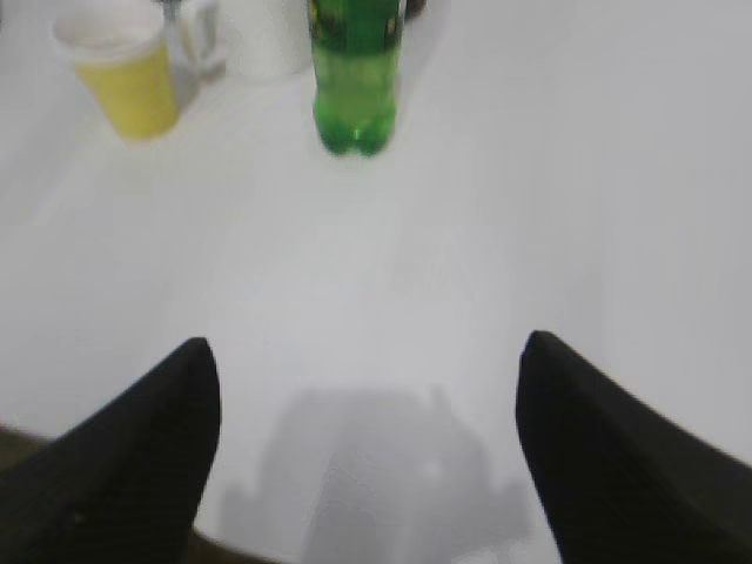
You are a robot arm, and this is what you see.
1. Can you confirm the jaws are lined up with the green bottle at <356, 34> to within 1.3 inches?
Nope.
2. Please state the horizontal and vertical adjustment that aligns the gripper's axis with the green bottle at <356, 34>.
Left 0.4 centimeters, up 5.6 centimeters.
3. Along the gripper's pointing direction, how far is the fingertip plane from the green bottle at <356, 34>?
About 21.5 centimeters.
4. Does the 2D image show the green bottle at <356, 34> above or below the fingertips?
Above.
